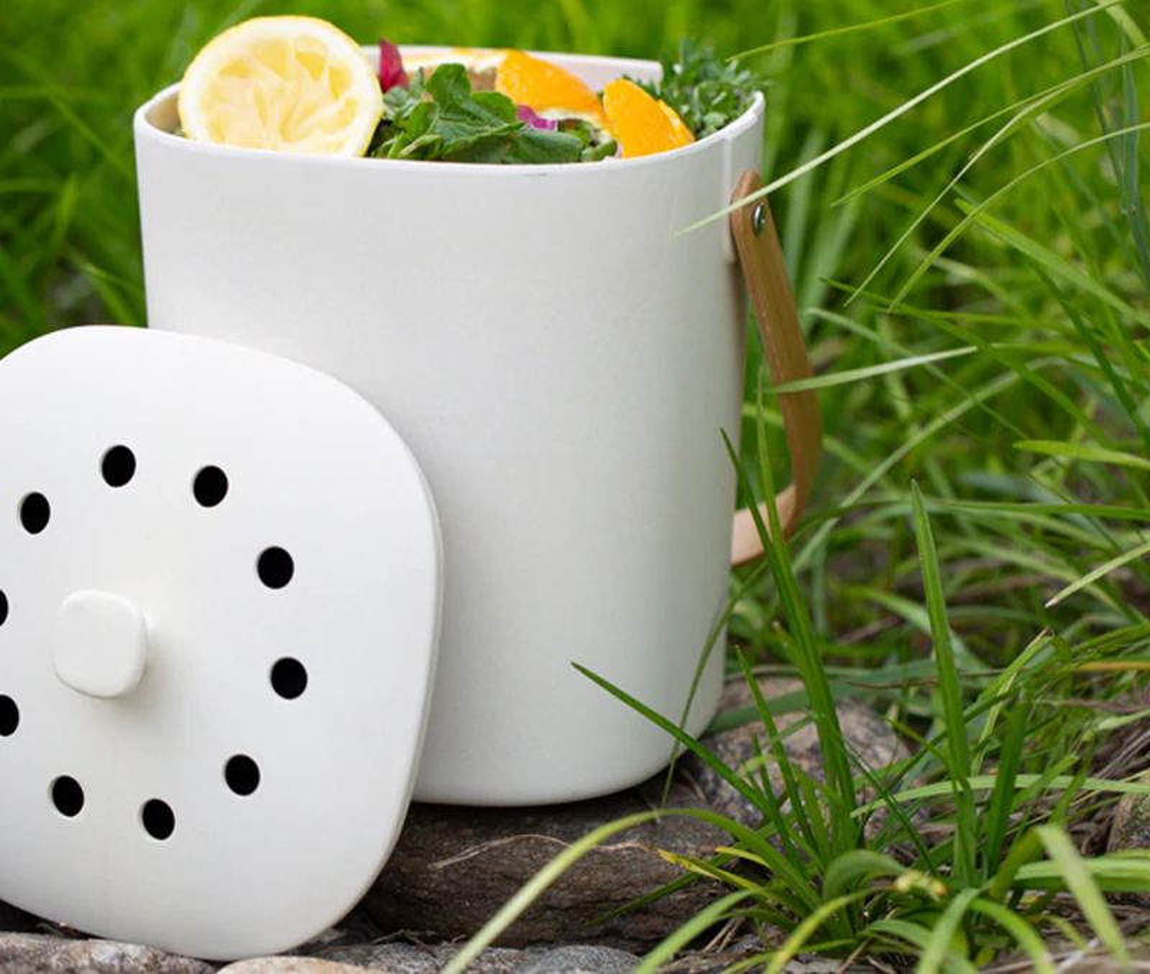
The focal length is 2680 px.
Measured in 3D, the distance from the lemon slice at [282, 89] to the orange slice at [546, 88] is 89 millimetres.
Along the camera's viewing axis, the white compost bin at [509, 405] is 815 millimetres out.
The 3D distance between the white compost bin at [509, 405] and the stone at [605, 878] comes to 158 millimetres.
